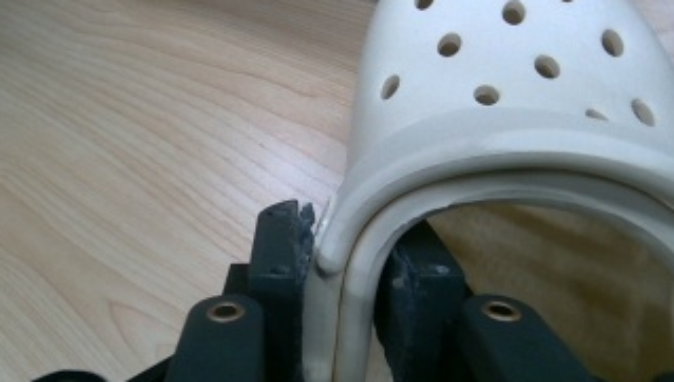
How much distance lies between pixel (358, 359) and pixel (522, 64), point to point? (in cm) about 6.8 centimeters
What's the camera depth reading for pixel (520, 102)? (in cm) about 9.2 centimeters
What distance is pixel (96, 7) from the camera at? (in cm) about 28.2 centimeters
